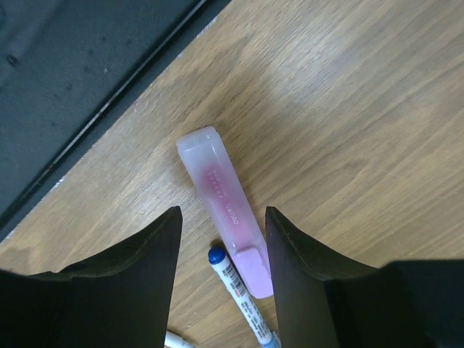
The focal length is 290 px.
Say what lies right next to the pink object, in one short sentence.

A slim, patterned pen-like stick with blue ends lies right next to it.

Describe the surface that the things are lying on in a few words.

A brown wood-grain surface

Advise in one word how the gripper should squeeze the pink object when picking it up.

Gently

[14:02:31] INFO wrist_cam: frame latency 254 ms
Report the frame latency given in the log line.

254 ms

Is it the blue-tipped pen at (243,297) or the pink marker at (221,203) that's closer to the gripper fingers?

pink marker

